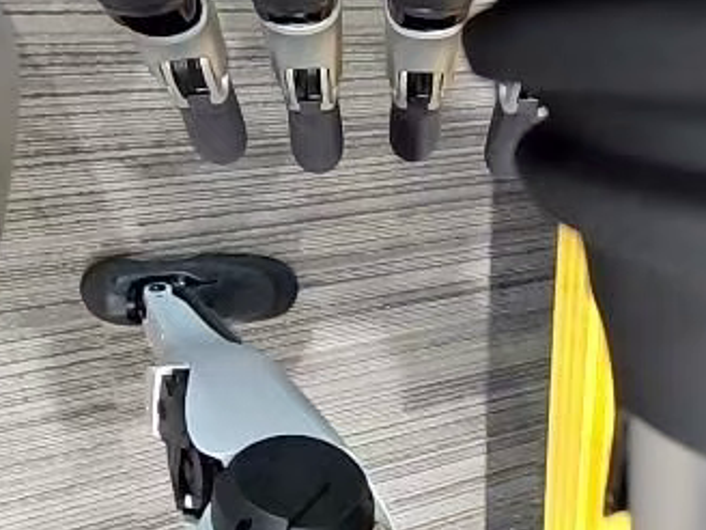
Prompt: distance from camera to the spot at x=364, y=498?
Response: Approx. 300 mm.

Prompt: For the spot at x=534, y=184 and the spot at x=186, y=166, whose distance to the camera is larger?
Response: The spot at x=186, y=166.

Prompt: Of the spot at x=694, y=391 and the spot at x=100, y=397, which lies nearer to the camera?
Response: The spot at x=694, y=391.

Prompt: How far is the spot at x=382, y=201 from where the picture was taken?
Response: Approx. 629 mm.

Prompt: Estimate the distance from the camera to the spot at x=416, y=274.
Response: Approx. 657 mm.

Prompt: how far between the spot at x=382, y=201 and the spot at x=100, y=397
Response: Approx. 305 mm.

